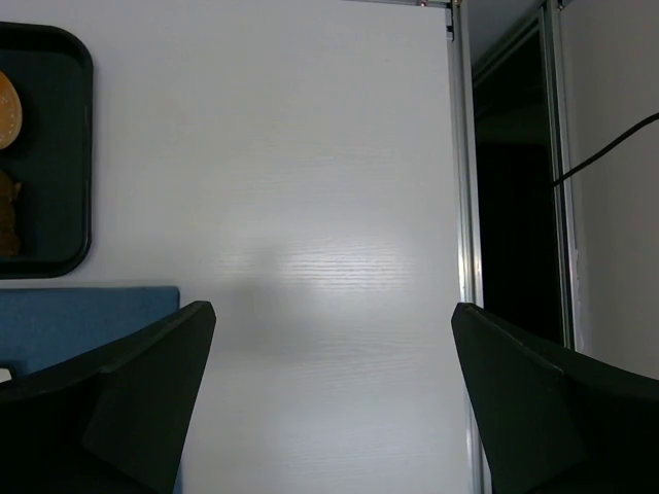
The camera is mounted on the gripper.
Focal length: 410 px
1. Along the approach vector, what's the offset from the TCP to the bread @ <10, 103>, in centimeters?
27.8 cm
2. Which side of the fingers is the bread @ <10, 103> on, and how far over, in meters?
left 0.304 m
